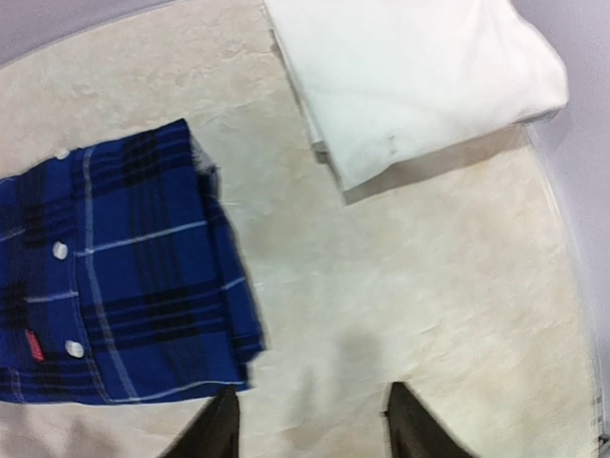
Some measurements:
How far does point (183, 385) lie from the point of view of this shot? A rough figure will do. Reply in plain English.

Around 0.24 m.

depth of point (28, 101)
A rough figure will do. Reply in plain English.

Its depth is about 0.31 m.

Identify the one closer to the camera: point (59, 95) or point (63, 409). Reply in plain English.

The nearer one is point (63, 409).

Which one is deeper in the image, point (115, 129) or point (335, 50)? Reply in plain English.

Point (115, 129) is farther.

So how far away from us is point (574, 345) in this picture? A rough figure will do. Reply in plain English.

Roughly 0.29 m.

